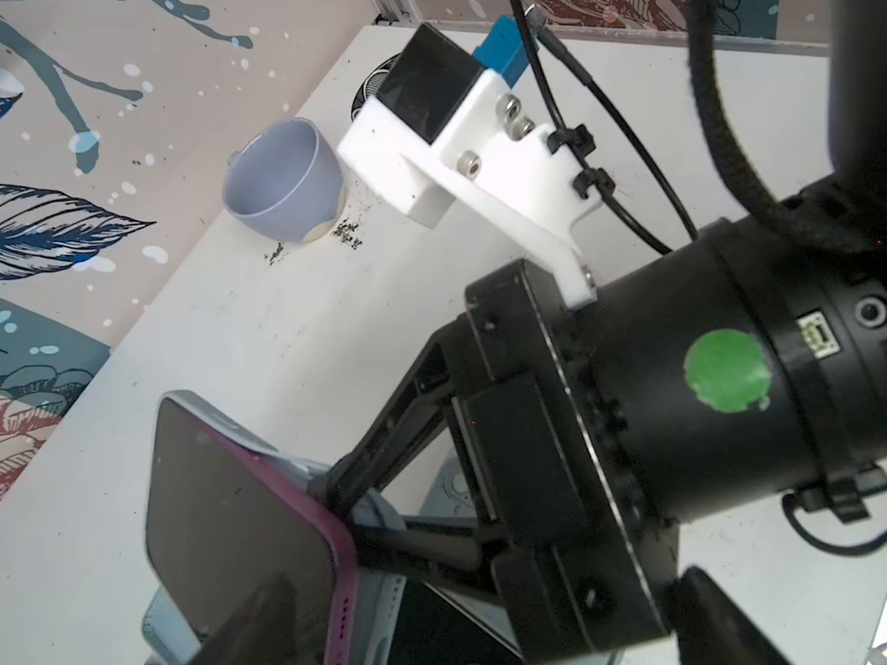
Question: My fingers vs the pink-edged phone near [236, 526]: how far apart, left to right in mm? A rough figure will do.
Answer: 79 to the left

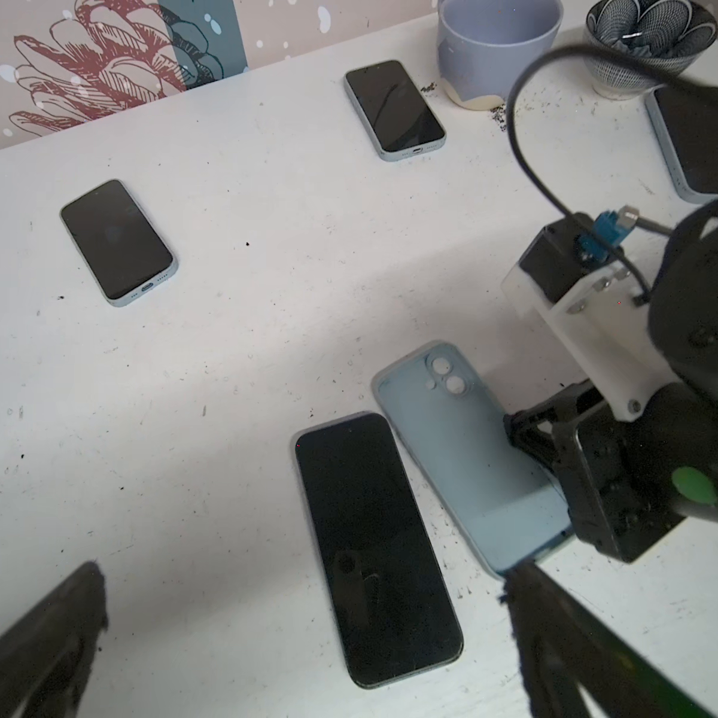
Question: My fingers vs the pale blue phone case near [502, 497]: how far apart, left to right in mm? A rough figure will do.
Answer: 139 to the right

